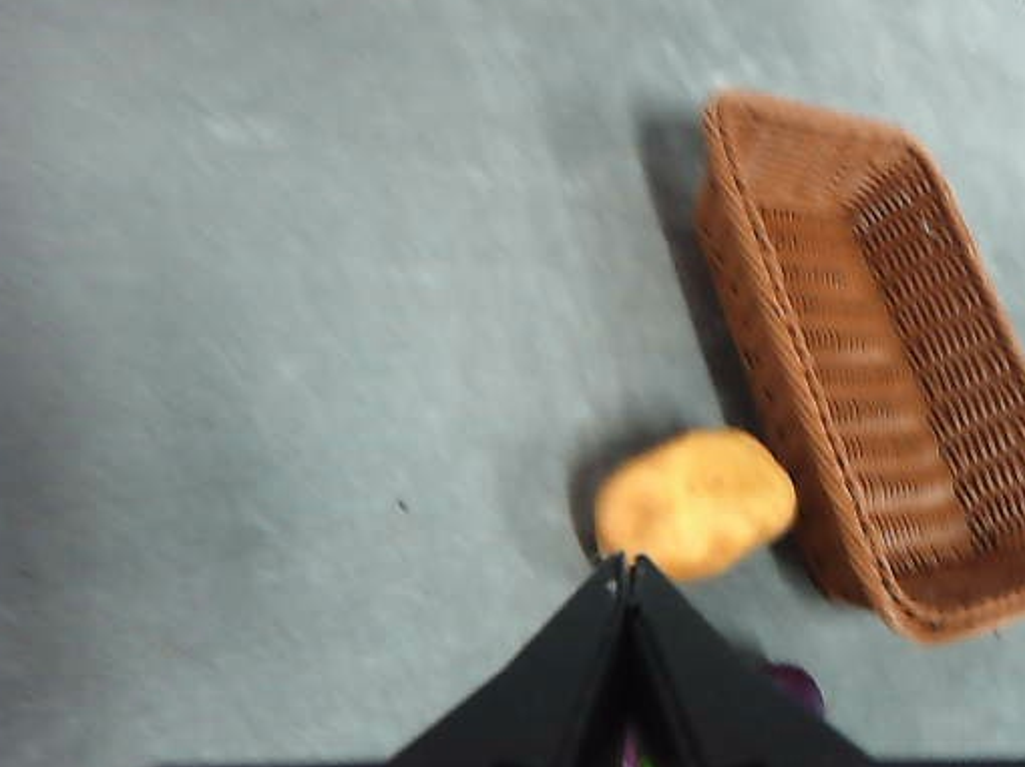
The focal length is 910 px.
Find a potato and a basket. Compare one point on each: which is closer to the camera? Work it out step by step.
Potato: pixel (696, 502), depth ≈ 34.9 cm
Basket: pixel (893, 364), depth ≈ 54.1 cm
Depths: 34.9 < 54.1
Closer to the camera: potato
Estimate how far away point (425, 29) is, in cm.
45.3
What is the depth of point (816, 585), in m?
0.440
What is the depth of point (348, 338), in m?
0.356
